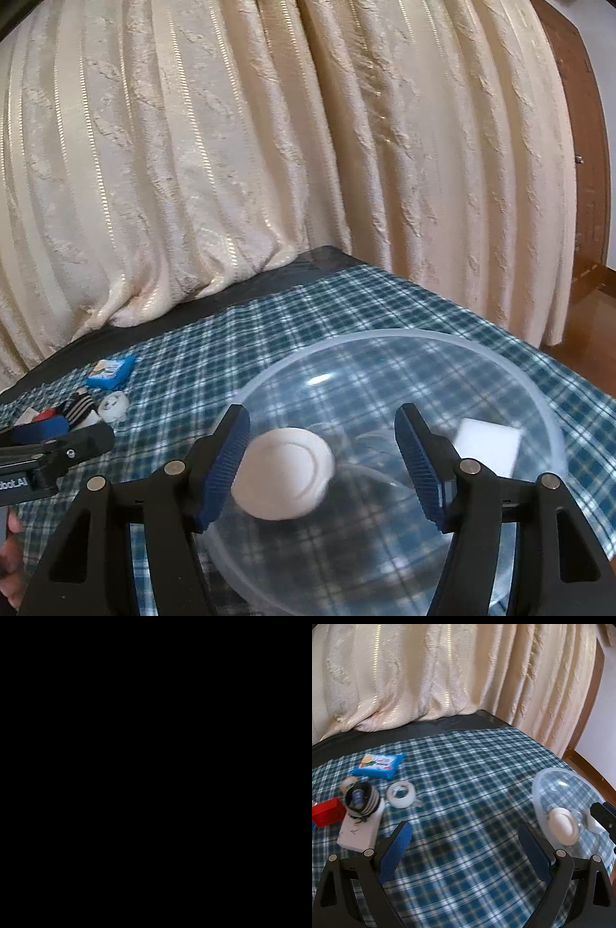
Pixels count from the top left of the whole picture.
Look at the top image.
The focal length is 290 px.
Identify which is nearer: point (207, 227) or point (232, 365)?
point (232, 365)

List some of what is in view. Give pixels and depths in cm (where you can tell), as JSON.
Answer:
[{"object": "cream curtain", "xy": [227, 166], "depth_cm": 52.3}, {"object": "clear bowl", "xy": [417, 334]}, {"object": "white round disc", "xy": [282, 474], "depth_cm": 15.5}, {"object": "white block", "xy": [487, 445], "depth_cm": 12.9}]

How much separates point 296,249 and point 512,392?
1.610ft

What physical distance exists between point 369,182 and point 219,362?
455mm

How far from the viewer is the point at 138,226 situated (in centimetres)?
50.8

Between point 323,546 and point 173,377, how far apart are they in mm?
266

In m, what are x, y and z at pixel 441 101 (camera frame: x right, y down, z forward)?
(0.346, -0.571, 0.587)

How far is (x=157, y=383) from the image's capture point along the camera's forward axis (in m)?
0.318

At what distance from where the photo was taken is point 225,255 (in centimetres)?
54.9

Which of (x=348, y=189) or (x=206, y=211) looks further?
(x=348, y=189)

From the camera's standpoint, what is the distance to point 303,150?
53.5cm

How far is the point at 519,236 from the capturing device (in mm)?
816

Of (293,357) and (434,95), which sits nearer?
(293,357)

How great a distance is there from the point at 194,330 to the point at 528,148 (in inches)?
43.54

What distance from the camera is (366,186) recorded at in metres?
0.563

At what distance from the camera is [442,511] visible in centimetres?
5.7

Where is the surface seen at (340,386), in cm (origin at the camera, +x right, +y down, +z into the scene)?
(2.8, 6.8, 24.6)

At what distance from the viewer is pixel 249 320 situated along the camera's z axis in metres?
0.408
